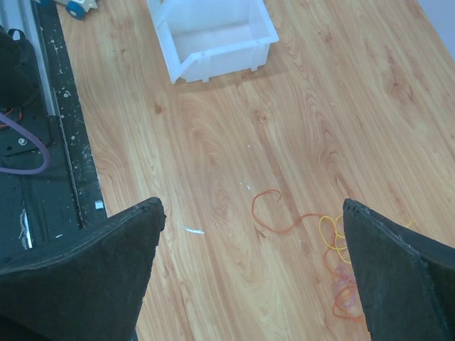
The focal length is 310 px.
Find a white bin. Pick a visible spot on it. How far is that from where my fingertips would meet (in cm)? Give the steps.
Where the fingertips would meet: pixel (252, 205), depth ≈ 14.9 cm
White bin: pixel (216, 33), depth ≈ 56.3 cm
Forward = object depth - fingertip depth = 56.3 - 14.9 = 41.4 cm
Right of the fingertips ≈ -8.4 cm
Down from the fingertips ≈ -26.8 cm
Distance = √(forward² + right² + down²) = √(41.4² + (-8.4)² + (-26.8)²) = 50.0 cm
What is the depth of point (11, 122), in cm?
44.9
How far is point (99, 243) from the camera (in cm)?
9.1
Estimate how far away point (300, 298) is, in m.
0.446
